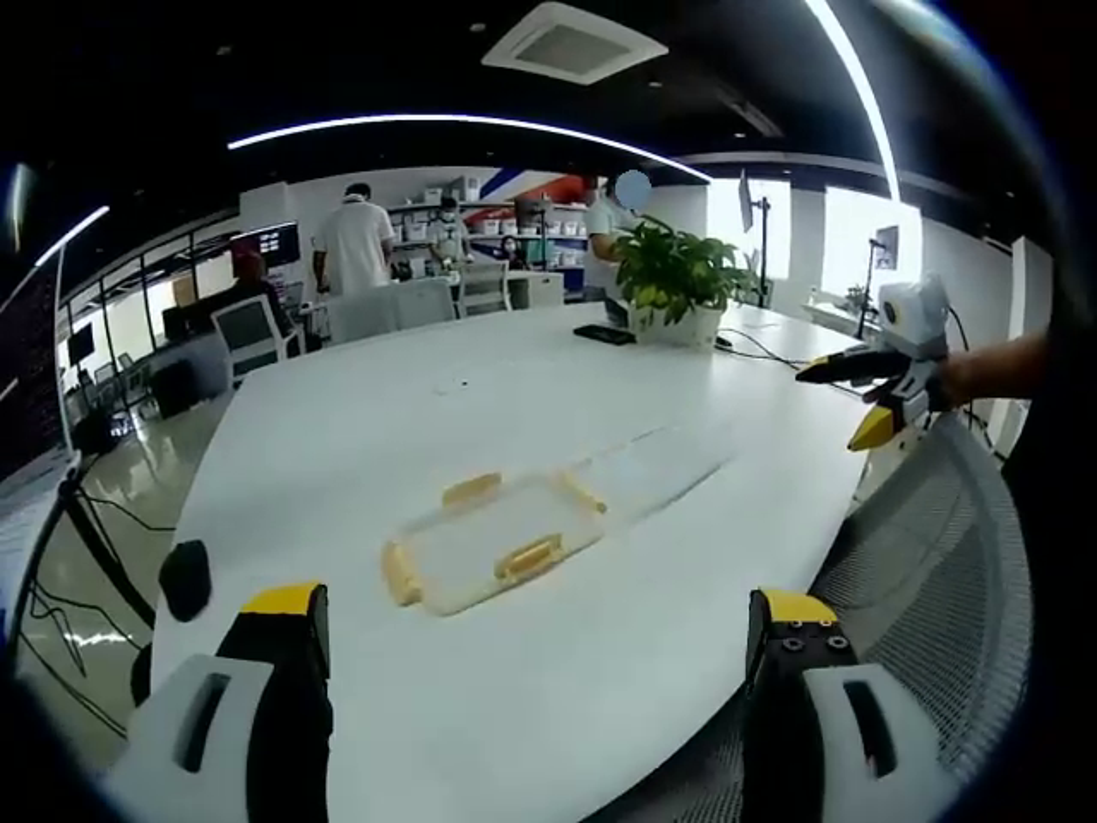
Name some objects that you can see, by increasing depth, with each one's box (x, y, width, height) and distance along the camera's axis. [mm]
green potted plant: [615, 216, 141, 134]; 788 mm
black smartphone: [574, 324, 62, 22]; 922 mm
white office chair: [322, 285, 76, 60]; 1068 mm
white office chair: [386, 278, 70, 51]; 1171 mm
white office chair: [211, 295, 82, 92]; 1679 mm
computer monitor: [231, 223, 69, 46]; 2341 mm
white office chair: [458, 261, 53, 56]; 3204 mm

